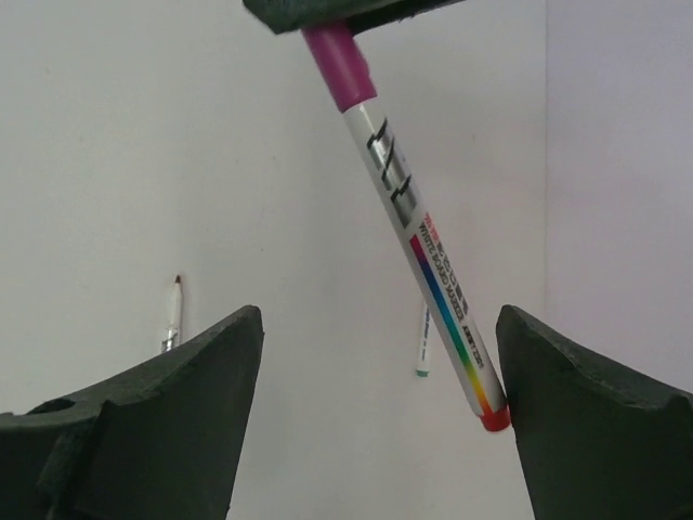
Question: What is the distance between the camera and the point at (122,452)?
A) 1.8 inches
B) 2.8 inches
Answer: B)

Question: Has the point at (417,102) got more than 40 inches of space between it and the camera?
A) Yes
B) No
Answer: B)

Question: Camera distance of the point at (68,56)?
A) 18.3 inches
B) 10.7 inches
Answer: B)

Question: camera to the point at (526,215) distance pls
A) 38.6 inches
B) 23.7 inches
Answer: B)

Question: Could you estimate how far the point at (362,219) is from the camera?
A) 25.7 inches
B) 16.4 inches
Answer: B)

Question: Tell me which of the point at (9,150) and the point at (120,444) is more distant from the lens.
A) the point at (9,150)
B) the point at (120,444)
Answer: A)

